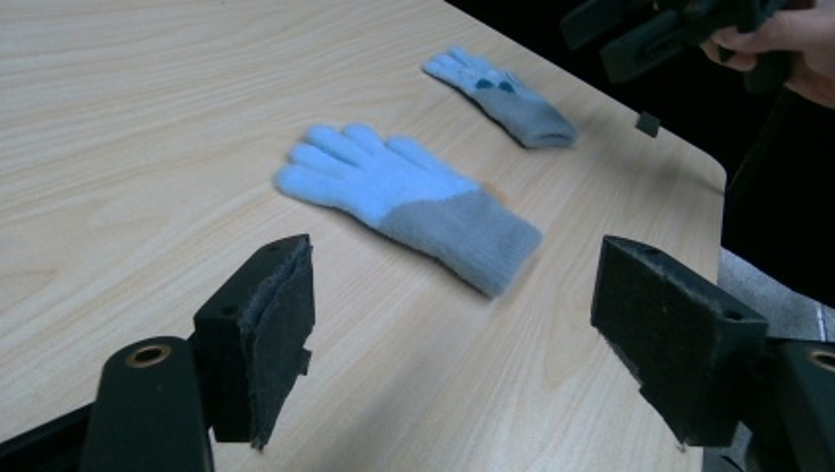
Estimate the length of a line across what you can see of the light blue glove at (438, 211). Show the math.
Real size ≈ 13.0 cm
Edge pixels: (303, 143), (526, 256)
Apparent size = √((526 − 303)² + (256 − 143)²) = 250 px
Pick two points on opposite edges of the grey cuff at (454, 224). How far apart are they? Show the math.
Real size ≈ 5.7 cm
Edge pixels: (418, 203), (520, 263)
Apparent size = √((520 − 418)² + (263 − 203)²) = 118 px
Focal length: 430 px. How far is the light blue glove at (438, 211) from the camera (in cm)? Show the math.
Depth = focal length × real size ÷ apparent size = 430 × 13.0 ÷ 250 = 22.4 cm
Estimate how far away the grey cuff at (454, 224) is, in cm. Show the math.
Depth = focal length × real size ÷ apparent size = 430 × 5.7 ÷ 118 = 20.8 cm
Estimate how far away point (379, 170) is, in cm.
22.7
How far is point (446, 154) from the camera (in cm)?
27.4
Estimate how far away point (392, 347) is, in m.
0.170
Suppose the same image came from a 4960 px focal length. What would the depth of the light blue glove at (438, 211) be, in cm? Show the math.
Depth = focal length × real size ÷ apparent size = 4960 × 13.0 ÷ 250 = 257.9 cm
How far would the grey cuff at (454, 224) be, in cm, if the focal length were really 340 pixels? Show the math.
Depth = focal length × real size ÷ apparent size = 340 × 5.7 ÷ 118 = 16.4 cm
